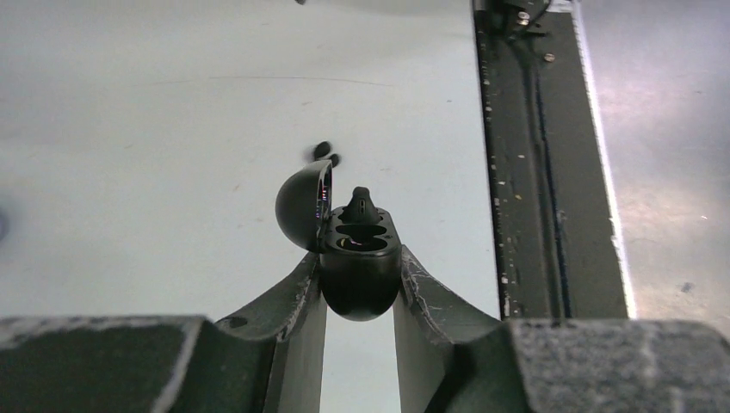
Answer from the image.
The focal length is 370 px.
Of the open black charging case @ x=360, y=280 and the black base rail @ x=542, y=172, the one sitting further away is the black base rail.
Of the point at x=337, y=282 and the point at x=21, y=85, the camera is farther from the point at x=21, y=85.
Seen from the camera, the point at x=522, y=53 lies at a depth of 16.3 in.
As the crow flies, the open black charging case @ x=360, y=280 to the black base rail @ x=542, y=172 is 13.0 in.
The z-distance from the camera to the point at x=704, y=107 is 16.6 in.
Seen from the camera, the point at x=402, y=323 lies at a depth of 4.0 in.
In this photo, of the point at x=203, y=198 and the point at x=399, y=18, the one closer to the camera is the point at x=203, y=198.
